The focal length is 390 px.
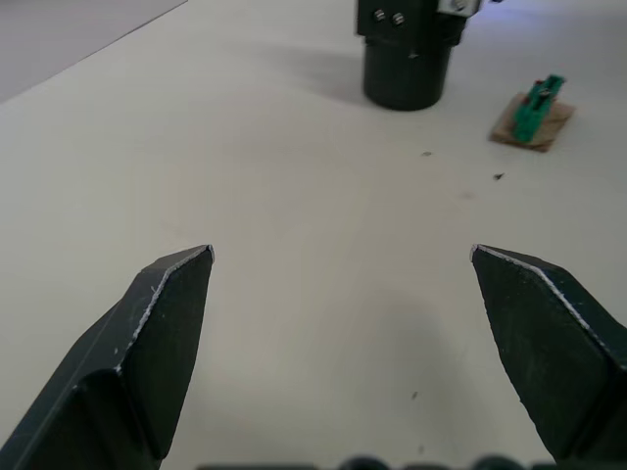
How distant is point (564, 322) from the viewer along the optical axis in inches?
2.62

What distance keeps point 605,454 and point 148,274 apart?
8.4 centimetres

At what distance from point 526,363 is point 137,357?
73 mm

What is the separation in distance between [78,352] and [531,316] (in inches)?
3.23

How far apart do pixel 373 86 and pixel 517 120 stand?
0.259ft

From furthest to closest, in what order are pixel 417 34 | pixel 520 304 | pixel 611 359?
pixel 417 34, pixel 520 304, pixel 611 359

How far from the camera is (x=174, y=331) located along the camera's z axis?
73 mm

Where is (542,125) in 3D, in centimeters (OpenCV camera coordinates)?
(11.8, -5.6, 19.7)

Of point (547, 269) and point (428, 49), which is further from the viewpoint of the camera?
point (428, 49)

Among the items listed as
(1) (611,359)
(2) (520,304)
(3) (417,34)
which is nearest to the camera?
(1) (611,359)

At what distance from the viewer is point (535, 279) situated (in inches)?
2.95

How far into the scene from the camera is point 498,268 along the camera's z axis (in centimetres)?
9.0

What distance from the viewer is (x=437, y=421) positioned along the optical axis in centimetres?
8.5

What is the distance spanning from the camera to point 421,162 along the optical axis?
19.0 centimetres

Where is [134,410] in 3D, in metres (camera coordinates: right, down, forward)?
(-0.028, 0.028, 0.060)

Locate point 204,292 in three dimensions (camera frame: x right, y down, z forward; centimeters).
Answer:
(-2.6, 1.4, 9.3)

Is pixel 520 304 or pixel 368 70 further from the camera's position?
pixel 368 70

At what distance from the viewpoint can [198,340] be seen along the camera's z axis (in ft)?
0.287

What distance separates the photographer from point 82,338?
2.45 inches

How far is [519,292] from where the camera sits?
8.0 centimetres

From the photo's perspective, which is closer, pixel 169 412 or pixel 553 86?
pixel 169 412

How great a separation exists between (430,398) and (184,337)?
0.058 meters

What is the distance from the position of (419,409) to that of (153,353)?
0.062 m
